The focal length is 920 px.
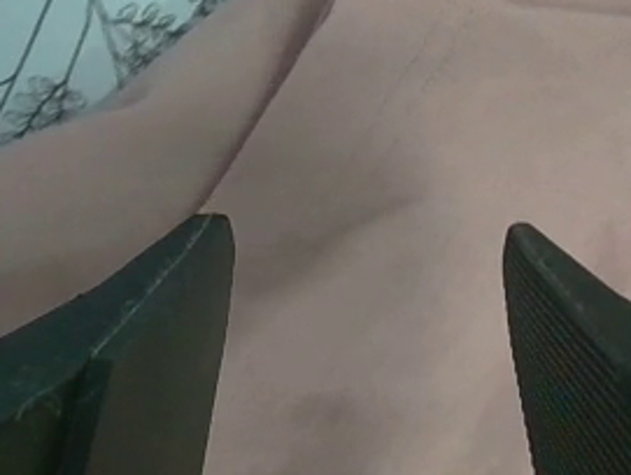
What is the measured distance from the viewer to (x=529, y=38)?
17.0 cm

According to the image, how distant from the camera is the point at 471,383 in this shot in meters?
0.213

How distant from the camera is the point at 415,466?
221 mm

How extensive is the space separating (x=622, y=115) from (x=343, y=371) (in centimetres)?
8.1

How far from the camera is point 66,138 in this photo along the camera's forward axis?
16.1 cm

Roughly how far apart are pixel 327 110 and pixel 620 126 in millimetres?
66

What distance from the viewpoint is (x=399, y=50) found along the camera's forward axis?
163 mm

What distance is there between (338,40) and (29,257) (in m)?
0.068

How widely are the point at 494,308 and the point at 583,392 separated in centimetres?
10.9

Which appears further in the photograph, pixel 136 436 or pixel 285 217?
pixel 285 217

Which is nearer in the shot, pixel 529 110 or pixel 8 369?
pixel 8 369

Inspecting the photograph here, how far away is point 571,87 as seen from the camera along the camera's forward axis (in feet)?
0.588

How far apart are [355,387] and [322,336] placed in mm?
18

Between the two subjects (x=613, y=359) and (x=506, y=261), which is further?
(x=506, y=261)

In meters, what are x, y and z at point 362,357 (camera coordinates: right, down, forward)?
(0.010, 0.025, 0.202)

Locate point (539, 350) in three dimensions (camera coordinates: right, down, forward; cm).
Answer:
(2.9, 1.4, 11.7)

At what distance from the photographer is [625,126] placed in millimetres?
188

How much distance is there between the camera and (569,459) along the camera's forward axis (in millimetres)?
100

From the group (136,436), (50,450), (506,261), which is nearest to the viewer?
(50,450)

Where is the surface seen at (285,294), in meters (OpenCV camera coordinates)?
(-0.006, 0.011, 0.186)

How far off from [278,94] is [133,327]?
0.073 m

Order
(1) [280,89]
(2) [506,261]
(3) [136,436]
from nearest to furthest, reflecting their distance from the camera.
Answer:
(3) [136,436] → (2) [506,261] → (1) [280,89]

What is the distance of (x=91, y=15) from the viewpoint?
0.523 ft
